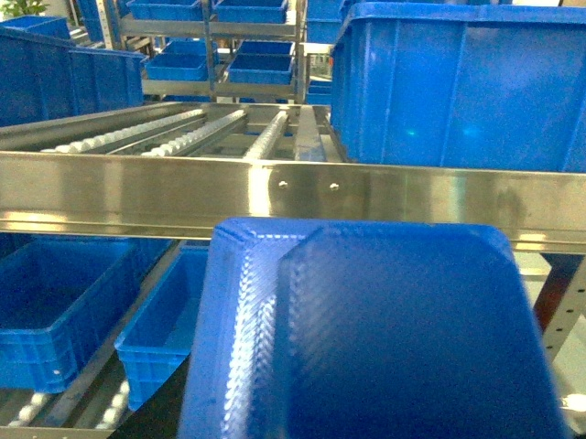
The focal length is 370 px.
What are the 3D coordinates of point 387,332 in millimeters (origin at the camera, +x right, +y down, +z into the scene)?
(14, 17, 60)

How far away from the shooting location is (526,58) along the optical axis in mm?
362

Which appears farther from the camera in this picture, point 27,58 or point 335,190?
point 27,58

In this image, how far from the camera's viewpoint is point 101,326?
87.4 cm

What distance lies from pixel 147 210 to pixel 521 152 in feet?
1.37

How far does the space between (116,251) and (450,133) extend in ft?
3.17

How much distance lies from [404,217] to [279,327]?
0.38 metres

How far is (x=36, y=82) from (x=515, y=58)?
2.597 feet

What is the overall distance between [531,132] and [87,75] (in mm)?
953

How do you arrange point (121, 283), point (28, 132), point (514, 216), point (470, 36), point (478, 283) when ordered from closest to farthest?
1. point (478, 283)
2. point (470, 36)
3. point (514, 216)
4. point (28, 132)
5. point (121, 283)

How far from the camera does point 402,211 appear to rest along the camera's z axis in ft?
1.36

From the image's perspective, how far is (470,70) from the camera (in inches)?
14.46

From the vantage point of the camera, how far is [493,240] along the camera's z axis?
0.07 meters

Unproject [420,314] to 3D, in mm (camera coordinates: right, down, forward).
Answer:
(20, 14, 61)

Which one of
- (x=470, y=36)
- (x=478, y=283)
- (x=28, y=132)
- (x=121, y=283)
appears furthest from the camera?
(x=121, y=283)

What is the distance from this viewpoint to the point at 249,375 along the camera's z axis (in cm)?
5.9

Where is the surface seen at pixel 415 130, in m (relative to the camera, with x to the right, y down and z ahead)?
(0.120, -0.105, 0.393)

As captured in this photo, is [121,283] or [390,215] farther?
[121,283]

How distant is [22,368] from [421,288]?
91.8 centimetres

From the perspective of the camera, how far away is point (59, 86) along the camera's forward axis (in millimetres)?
754

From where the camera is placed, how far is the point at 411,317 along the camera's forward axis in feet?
0.20

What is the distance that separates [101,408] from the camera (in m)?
0.74
